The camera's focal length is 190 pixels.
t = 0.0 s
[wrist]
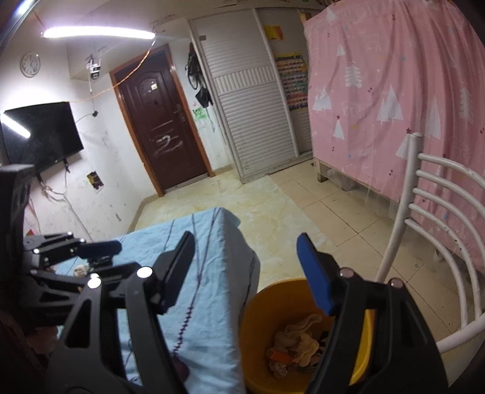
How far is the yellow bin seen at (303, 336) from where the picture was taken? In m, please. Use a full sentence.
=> The z-distance from the camera to the yellow bin seen at (303, 336) is 0.32 m.
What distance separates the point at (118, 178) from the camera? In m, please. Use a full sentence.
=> Relative to the camera, the point at (118, 178) sits at a depth of 2.04 m.
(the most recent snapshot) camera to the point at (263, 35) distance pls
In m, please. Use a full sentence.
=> The z-distance from the camera to the point at (263, 35) is 1.50 m.
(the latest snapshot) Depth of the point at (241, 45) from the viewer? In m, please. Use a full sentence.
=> The image puts the point at (241, 45) at a depth of 1.52 m.
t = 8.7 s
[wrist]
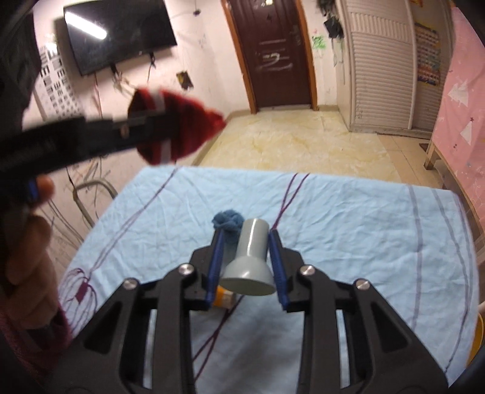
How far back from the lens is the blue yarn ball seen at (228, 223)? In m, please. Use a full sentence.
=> The estimated depth of the blue yarn ball seen at (228, 223) from the camera is 0.17 m.
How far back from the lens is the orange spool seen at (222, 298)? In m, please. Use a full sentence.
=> The depth at the orange spool seen at (222, 298) is 0.14 m.
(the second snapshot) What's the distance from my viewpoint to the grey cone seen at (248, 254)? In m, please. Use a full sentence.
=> The image puts the grey cone seen at (248, 254) at a depth of 0.11 m.
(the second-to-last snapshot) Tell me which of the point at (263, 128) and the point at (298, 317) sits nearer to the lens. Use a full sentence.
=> Comparing the point at (263, 128) and the point at (298, 317), the smaller distance from the camera belongs to the point at (298, 317).
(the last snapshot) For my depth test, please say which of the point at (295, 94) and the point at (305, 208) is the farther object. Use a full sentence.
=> Of the point at (295, 94) and the point at (305, 208), the more distant from the viewpoint is the point at (295, 94).
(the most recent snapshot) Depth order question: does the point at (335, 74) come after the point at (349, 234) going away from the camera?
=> Yes
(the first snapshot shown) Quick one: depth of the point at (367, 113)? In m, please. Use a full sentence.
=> The camera sees the point at (367, 113) at a depth of 0.92 m.
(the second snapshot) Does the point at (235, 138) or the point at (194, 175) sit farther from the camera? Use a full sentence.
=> Of the point at (235, 138) and the point at (194, 175), the camera is farther from the point at (235, 138).
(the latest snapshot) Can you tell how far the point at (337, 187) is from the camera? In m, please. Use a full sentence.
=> The distance from the camera to the point at (337, 187) is 0.21 m.
